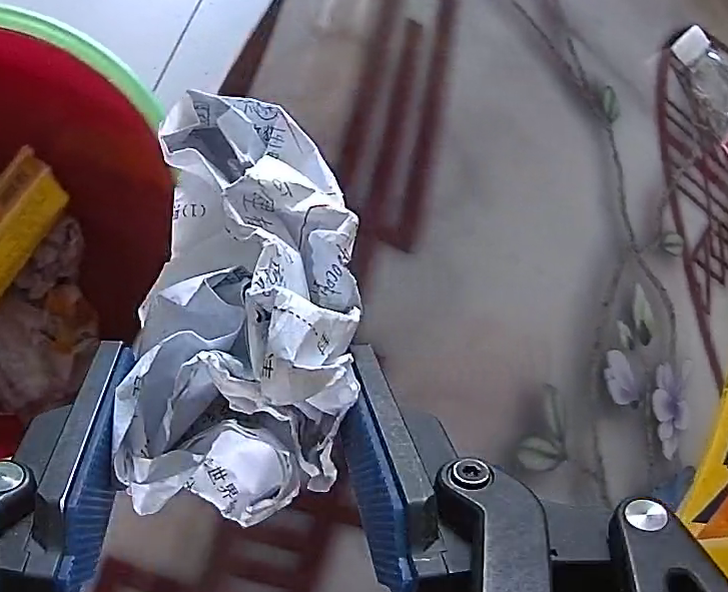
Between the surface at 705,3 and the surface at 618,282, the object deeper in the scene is the surface at 705,3.
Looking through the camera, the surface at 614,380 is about 11.7 inches away.
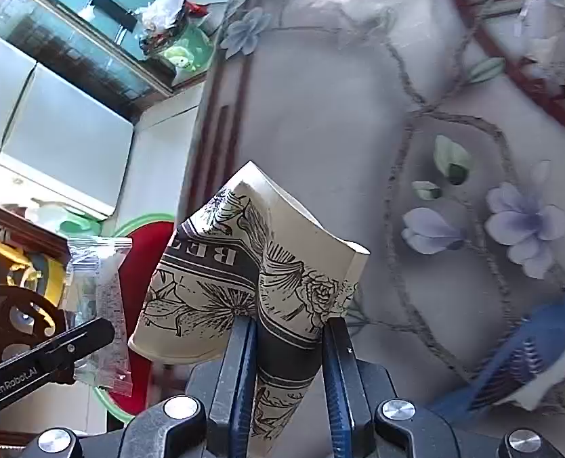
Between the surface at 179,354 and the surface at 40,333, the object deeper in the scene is the surface at 40,333.
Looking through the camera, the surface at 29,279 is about 64.4 inches away.
